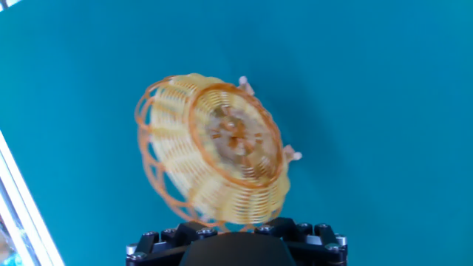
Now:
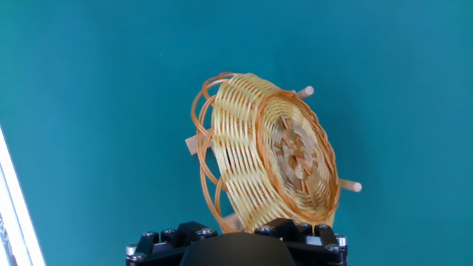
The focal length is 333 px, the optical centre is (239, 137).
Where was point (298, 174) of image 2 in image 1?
[238, 151]
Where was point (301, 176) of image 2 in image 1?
[242, 153]
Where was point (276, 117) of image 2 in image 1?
[214, 107]
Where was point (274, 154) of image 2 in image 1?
[210, 137]
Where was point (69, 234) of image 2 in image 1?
[76, 232]
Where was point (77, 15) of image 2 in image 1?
[56, 48]
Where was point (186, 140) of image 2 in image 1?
hidden
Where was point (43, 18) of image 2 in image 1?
[29, 57]
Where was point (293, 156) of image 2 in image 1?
[233, 137]
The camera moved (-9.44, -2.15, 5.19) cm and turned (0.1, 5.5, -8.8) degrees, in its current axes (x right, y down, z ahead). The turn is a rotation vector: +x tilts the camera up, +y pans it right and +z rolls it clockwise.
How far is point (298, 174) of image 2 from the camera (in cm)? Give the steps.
In image 1: (238, 151)
Lens distortion: small
Without the rotation = (238, 151) rotated by (-0.1, -5.5, 8.8) degrees = (204, 149)
Parallax in x = 204 - 298 = -94 px
Pixels from centre = 204 - 239 = -35 px
Depth = (focal length * move right - pixels from centre * move ahead) / parallax = (333 * (-9.44) - (-35) * 5.19) / (-94) = (-3143.52 - (-181.65)) / (-94) = -2961.87 / (-94) = 31.5 cm
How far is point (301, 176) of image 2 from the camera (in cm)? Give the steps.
In image 1: (242, 153)
Lens distortion: small
Without the rotation = (242, 153) rotated by (-0.1, -5.5, 8.8) degrees = (208, 151)
Parallax in x = 208 - 301 = -93 px
Pixels from centre = 208 - 239 = -31 px
Depth = (focal length * move right - pixels from centre * move ahead) / parallax = (333 * (-9.44) - (-31) * 5.19) / (-93) = (-3143.52 - (-160.89)) / (-93) = -2982.63 / (-93) = 32.1 cm
